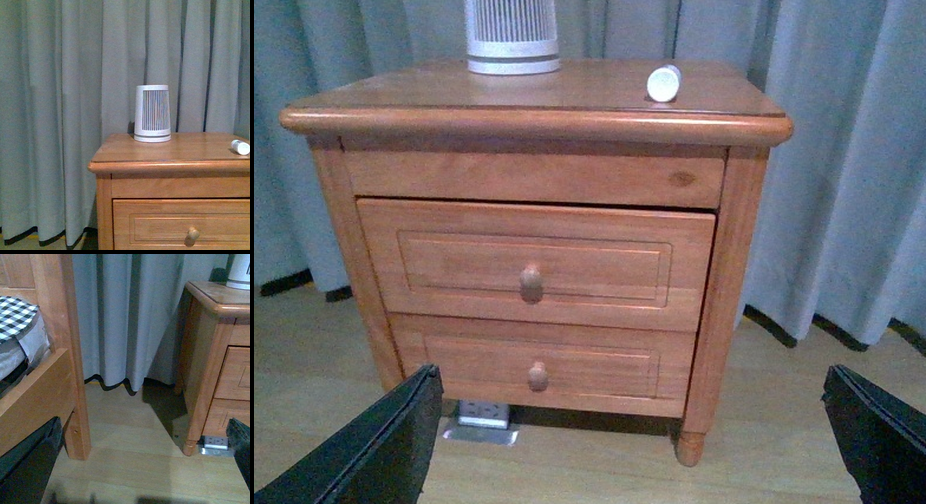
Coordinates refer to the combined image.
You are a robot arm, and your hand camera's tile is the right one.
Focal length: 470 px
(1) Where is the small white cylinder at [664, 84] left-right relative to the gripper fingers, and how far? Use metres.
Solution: For the small white cylinder at [664, 84]: 0.058 m to the right.
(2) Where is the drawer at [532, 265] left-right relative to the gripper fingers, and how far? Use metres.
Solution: For the drawer at [532, 265]: 0.074 m to the left.
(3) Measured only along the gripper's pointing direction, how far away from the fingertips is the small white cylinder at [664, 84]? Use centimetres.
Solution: 38.9 cm from the fingertips.
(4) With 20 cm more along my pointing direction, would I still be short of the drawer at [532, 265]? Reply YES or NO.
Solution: YES
